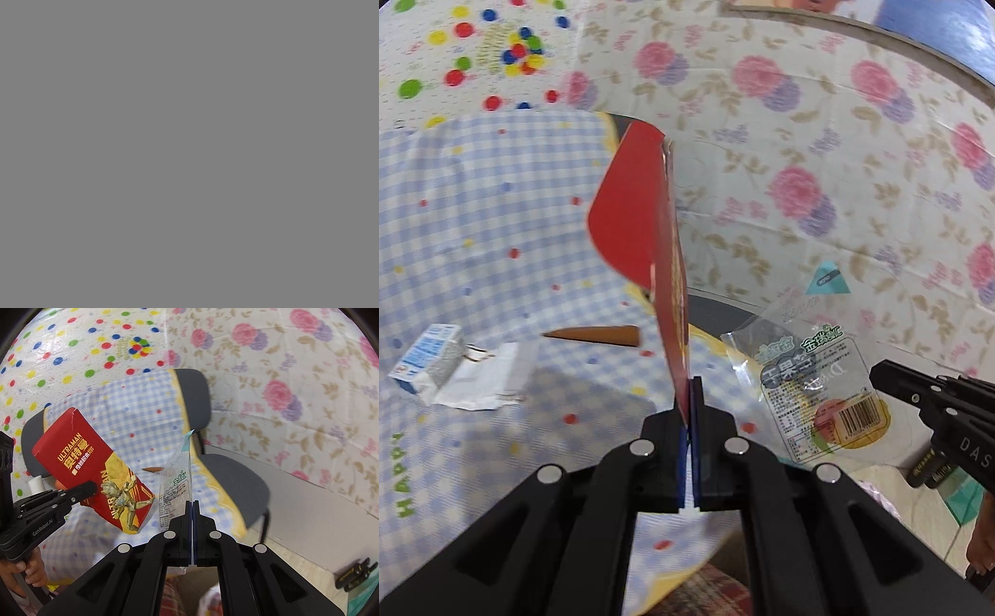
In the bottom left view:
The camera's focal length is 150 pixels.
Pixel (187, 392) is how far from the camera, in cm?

49.3 centimetres.

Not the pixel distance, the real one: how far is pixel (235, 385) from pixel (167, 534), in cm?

59.3 centimetres.

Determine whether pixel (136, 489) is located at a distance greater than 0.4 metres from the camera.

No.

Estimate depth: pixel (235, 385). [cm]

49.5 centimetres.

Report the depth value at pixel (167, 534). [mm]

78 millimetres.

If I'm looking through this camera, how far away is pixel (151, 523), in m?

0.268 metres.

